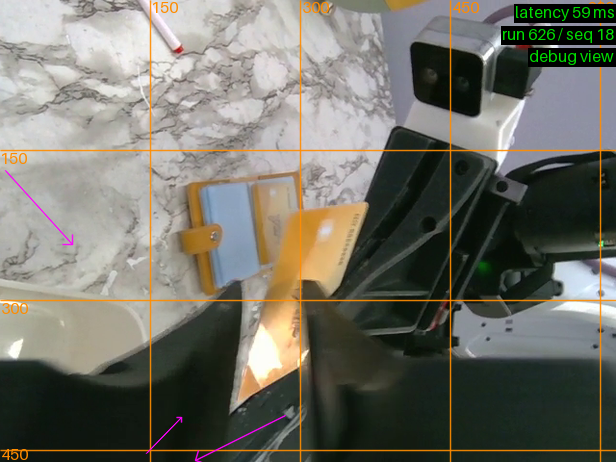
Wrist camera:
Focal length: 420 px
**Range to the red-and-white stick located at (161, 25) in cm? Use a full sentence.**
The red-and-white stick located at (161, 25) appears at a camera distance of 35.1 cm.

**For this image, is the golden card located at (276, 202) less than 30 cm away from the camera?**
No

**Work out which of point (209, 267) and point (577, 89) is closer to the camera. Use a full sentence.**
In this photo, of point (209, 267) and point (577, 89), the one closer to the camera is point (209, 267).

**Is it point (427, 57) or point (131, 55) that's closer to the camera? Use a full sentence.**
When point (427, 57) and point (131, 55) are compared by distance to the camera, the closer is point (427, 57).

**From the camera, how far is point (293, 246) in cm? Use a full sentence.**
The distance between the camera and point (293, 246) comes out to 15.1 cm.

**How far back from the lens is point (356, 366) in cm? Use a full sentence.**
Point (356, 366) sits 7.3 cm from the camera.

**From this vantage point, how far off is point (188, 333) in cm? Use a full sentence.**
The distance between the lens and point (188, 333) is 9.2 cm.

